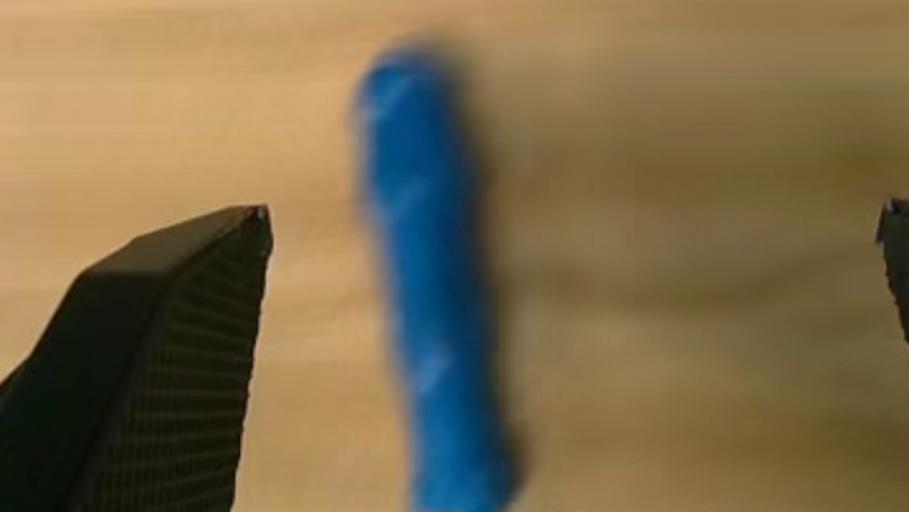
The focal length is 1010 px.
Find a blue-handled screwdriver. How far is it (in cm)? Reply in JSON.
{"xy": [424, 188], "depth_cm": 18.5}
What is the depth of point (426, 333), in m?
0.177
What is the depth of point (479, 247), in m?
0.194
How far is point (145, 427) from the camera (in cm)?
6.8
